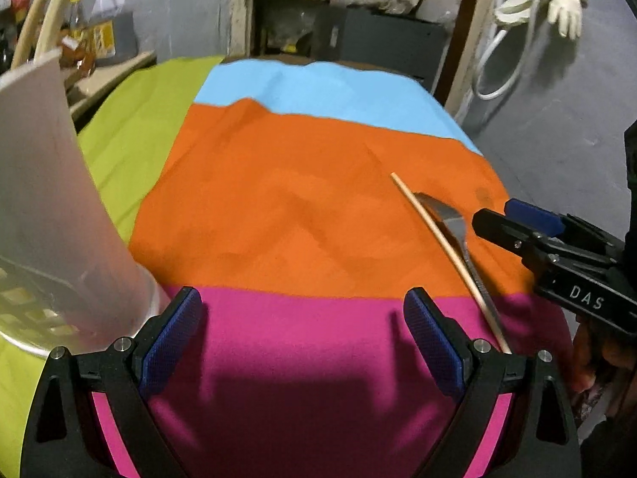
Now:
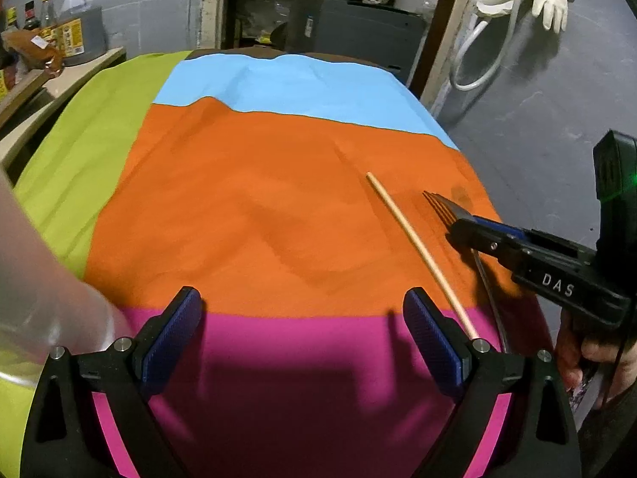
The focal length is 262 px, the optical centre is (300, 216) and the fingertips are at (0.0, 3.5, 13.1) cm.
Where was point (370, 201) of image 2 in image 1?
[400, 198]
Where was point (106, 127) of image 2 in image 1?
[145, 123]
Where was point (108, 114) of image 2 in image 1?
[146, 111]
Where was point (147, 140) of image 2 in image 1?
[189, 135]
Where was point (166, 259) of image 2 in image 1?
[210, 244]
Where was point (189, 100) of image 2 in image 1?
[229, 100]
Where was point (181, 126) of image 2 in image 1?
[222, 124]
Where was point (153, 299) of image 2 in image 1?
[197, 279]
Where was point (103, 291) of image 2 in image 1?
[150, 268]
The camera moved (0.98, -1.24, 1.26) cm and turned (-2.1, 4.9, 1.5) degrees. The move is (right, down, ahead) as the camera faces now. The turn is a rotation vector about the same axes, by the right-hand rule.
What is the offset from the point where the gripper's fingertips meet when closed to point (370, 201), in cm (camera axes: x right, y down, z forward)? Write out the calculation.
Same point in image 1: (400, 198)
Lens distortion: too large to triangulate
Depth ≈ 19.0 cm
Right of the camera ≈ 5.3 cm
Down from the camera ≈ -1.1 cm
Offset = (right, down, depth) - fingertips = (5.3, -1.1, 19.0) - (0.0, 3.5, 13.1) = (5.3, -4.6, 5.9) cm
Would closing now pinch that exact spot? no
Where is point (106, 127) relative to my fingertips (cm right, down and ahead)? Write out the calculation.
Same point in image 1: (145, 123)
Lens distortion: too large to triangulate
Depth ≈ 19.1 cm
Right of the camera ≈ -18.8 cm
Down from the camera ≈ -8.6 cm
Offset = (right, down, depth) - fingertips = (-18.8, -8.6, 19.1) - (0.0, 3.5, 13.1) = (-18.8, -12.1, 6.0) cm
Would closing now pinch that exact spot? no
